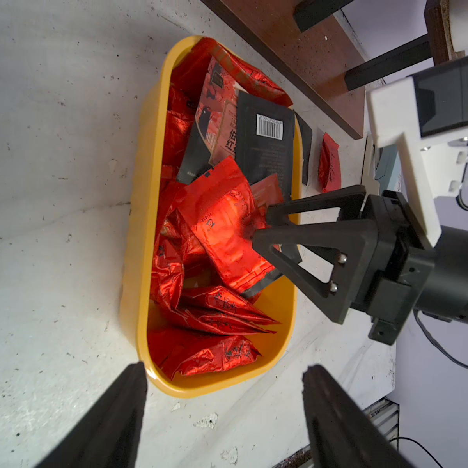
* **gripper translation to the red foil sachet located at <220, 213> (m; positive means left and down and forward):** +0.01, -0.01, +0.12
